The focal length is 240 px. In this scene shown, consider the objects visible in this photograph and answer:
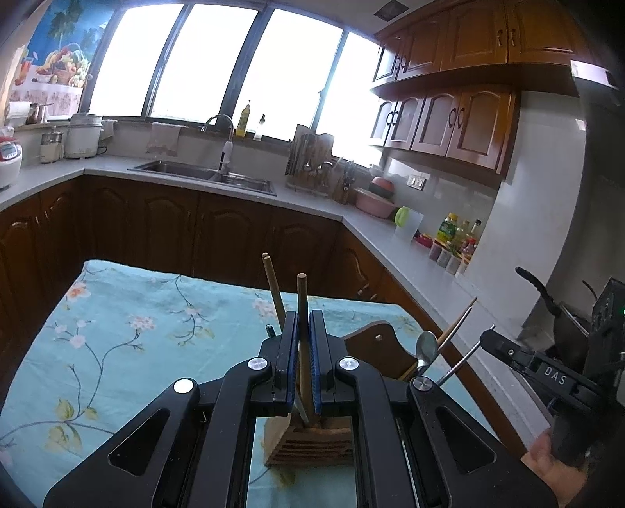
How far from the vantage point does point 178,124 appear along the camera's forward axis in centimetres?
139.3

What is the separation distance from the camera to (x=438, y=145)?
934 mm

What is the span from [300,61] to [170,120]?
3.520 ft

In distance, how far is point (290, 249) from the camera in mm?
1252

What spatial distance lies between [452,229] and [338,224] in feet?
1.99

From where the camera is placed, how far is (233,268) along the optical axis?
4.070ft

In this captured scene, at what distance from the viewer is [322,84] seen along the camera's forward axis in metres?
1.51

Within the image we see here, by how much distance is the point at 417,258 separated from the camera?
943mm

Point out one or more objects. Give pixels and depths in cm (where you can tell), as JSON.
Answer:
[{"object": "grey counter", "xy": [313, 203], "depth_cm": 128.8}, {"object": "metal spoon", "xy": [427, 348], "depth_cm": 21.2}, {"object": "black pan handle", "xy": [539, 289]}, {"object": "dish rack", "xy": [313, 164], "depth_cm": 142.3}, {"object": "wooden chopstick", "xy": [302, 297]}, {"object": "wooden utensil holder", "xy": [309, 442], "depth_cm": 16.1}]

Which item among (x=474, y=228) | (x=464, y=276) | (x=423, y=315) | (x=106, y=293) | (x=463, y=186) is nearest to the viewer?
(x=106, y=293)

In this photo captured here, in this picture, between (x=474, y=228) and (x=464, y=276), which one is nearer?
(x=464, y=276)

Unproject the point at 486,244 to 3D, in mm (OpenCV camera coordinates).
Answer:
(690, -45, 704)

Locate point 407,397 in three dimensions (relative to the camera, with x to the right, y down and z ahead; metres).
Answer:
(0.035, 0.046, 0.063)

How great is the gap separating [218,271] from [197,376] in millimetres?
1002

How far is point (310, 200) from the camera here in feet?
4.42

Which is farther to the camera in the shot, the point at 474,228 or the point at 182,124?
the point at 182,124

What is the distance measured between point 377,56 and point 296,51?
63.5 centimetres

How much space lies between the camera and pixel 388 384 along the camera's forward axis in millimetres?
72
